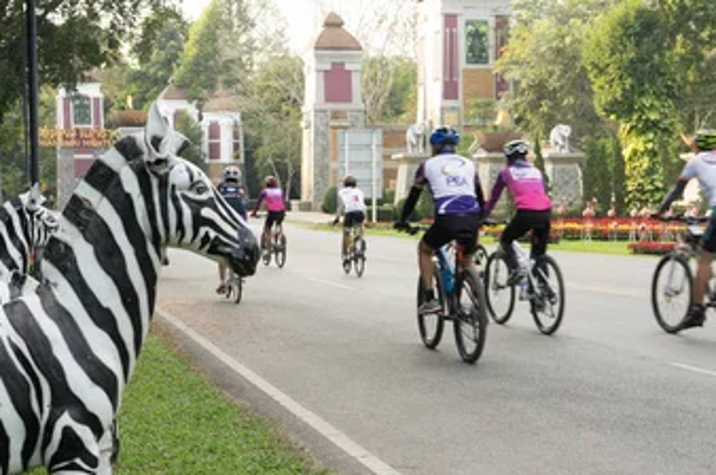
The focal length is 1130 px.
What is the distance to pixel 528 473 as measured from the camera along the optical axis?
6916 millimetres

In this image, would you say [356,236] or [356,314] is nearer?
[356,314]

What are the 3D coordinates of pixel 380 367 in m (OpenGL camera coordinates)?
(0.22, -1.29, -11.07)

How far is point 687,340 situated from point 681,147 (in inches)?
1848

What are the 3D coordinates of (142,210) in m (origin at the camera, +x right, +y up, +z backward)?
(-0.89, 0.11, -4.65)

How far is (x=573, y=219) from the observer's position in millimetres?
42020

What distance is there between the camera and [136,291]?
4.62 metres

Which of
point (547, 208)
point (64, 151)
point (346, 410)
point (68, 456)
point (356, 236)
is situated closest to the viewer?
point (68, 456)

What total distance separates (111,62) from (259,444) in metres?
31.3

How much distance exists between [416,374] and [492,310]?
11.9 ft

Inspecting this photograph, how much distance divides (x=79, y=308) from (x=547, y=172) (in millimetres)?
42119

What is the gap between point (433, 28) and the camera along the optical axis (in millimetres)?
67265

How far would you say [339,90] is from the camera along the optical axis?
72653 mm

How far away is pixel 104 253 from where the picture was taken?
4.58 metres

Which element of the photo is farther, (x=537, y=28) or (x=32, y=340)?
(x=537, y=28)

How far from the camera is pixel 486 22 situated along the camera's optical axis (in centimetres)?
6608

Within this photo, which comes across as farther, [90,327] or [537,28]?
[537,28]

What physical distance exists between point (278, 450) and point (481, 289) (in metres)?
4.07

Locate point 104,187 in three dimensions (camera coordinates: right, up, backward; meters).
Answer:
(-1.04, 0.20, -4.61)

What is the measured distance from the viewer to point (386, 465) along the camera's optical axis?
7.13 meters

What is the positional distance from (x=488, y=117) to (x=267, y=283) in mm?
45734

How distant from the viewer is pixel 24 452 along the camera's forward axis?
4.30 meters

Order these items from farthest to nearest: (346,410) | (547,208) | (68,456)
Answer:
(547,208) > (346,410) > (68,456)
